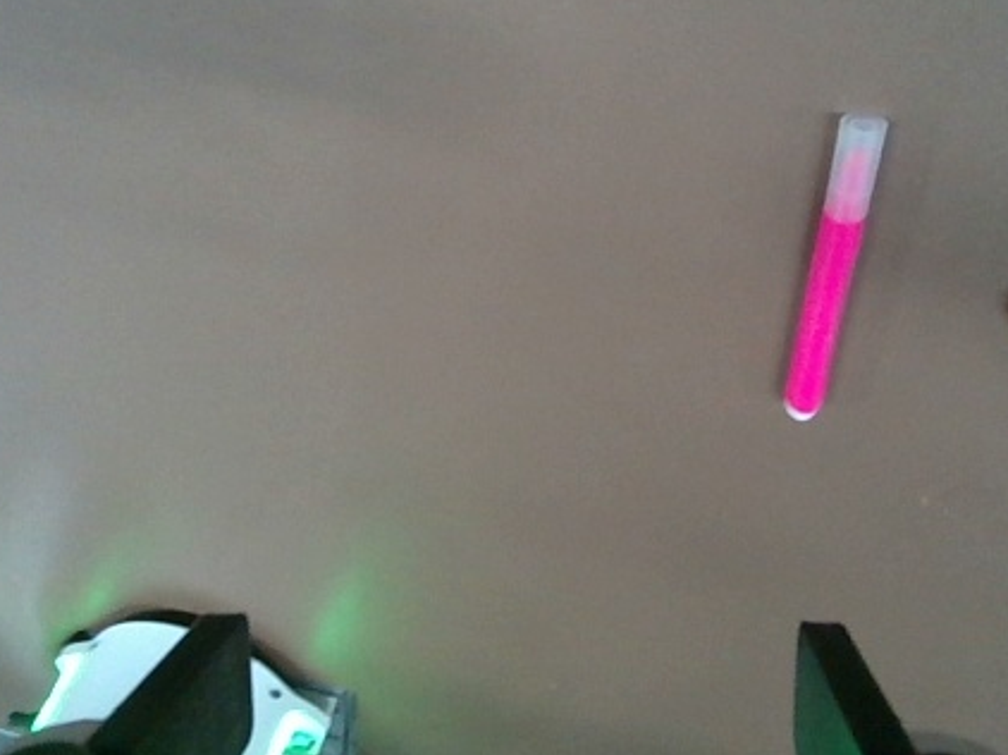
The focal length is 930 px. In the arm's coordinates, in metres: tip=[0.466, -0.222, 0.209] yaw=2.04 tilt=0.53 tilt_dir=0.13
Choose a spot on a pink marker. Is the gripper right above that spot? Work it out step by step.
Pink marker: at (858, 142)
Going straight down, the gripper lands at: (662, 171)
Gap right in the image ≈ 0.068 m
Gap up in the image ≈ 0.018 m
Image right, in the arm's axes = (cos(yaw), sin(yaw)) = (cos(2.04), sin(2.04)) = (-0.452, 0.892)
Image up, in the arm's axes = (-sin(yaw), cos(yaw)) = (-0.892, -0.452)
Move = gap right × image right + gap up × image up = 0.068 × (-0.452, 0.892) + 0.018 × (-0.892, -0.452) = (-0.047, 0.053) m
New position = tip + move = (0.466, -0.222) + (-0.047, 0.053) = (0.419, -0.169) m
Length of the move = √((-0.047)² + 0.053²) = 0.071 m
Lined up (within 0.02 m)? 0.071 ≥ 0.02, so no
